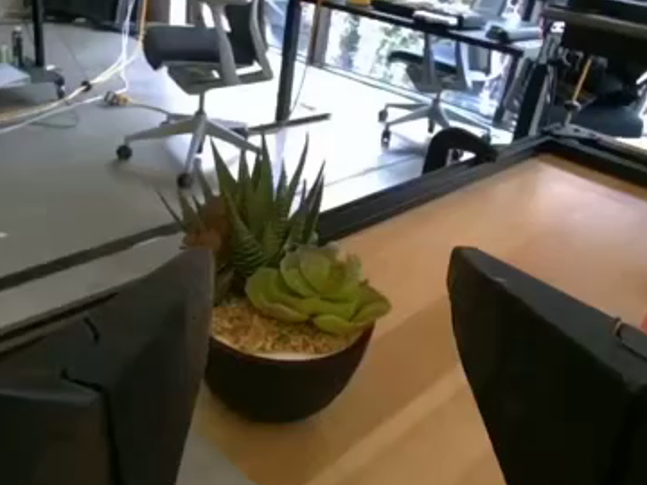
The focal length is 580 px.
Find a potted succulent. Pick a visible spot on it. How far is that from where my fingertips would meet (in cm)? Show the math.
Where the fingertips would meet: at (336, 277), depth ≈ 11.0 cm
Potted succulent: at (299, 308), depth ≈ 29.9 cm
Forward = object depth - fingertip depth = 29.9 - 11.0 = 18.9 cm
Right of the fingertips ≈ -0.1 cm
Down from the fingertips ≈ 4.9 cm
Total distance = √(forward² + right² + down²) = √(18.9² + (-0.1)² + 4.9²) = 19.5 cm
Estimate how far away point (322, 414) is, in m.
0.326
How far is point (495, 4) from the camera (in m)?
2.973
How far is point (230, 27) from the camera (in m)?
2.225
